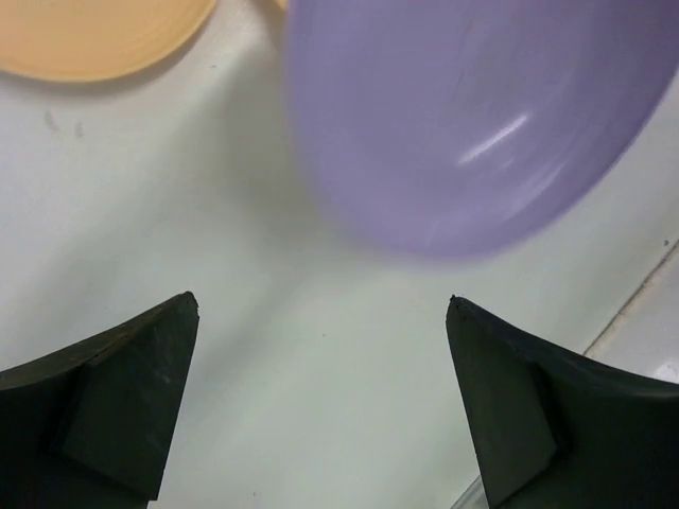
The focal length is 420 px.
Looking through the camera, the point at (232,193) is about 0.296 m away.
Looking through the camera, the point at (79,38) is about 0.250 m away.
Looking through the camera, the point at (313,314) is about 0.334 m away.
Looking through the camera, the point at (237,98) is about 0.283 m away.
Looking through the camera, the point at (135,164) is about 0.277 m away.
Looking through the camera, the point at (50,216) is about 0.271 m away.
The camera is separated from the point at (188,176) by 0.286 m.
